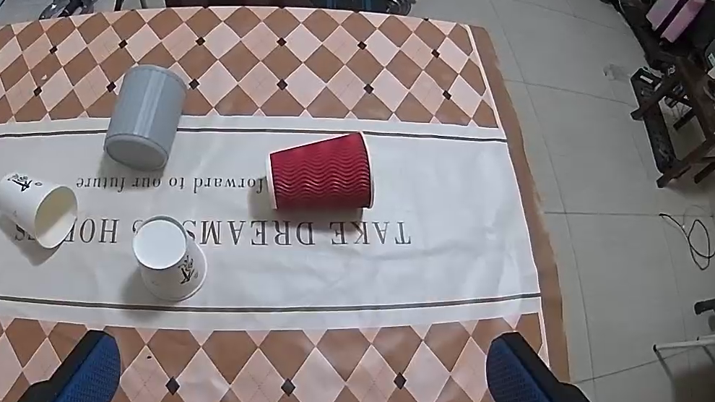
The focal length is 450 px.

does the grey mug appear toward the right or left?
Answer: Left.
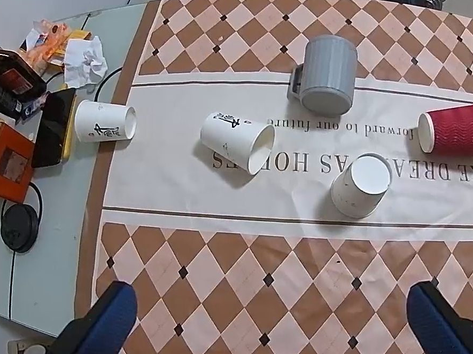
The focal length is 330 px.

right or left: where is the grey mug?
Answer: Right.
